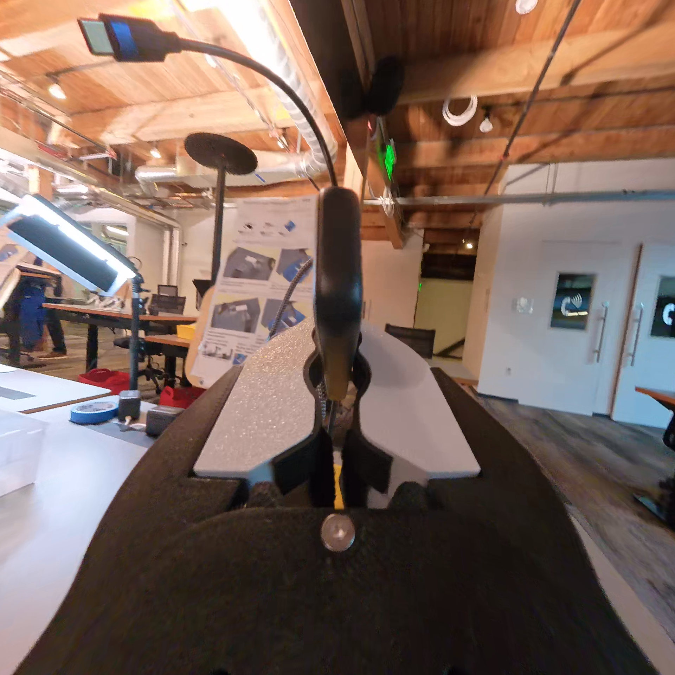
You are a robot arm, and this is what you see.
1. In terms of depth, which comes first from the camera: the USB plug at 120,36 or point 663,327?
It's the USB plug at 120,36.
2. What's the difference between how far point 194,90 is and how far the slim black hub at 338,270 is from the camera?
Point 194,90 is 318 centimeters farther back.
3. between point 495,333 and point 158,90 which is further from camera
point 495,333
